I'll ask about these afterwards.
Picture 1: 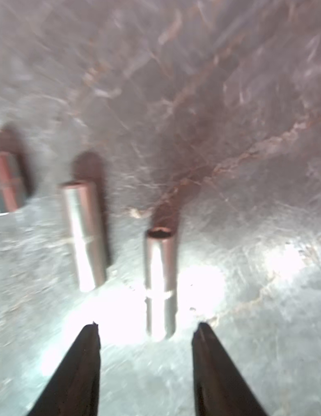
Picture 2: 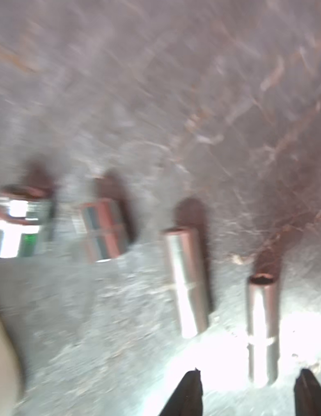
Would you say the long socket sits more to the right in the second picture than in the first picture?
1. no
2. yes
2.
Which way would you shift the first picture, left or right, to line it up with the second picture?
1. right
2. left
1.
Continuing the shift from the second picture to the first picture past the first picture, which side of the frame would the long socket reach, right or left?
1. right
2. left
2.
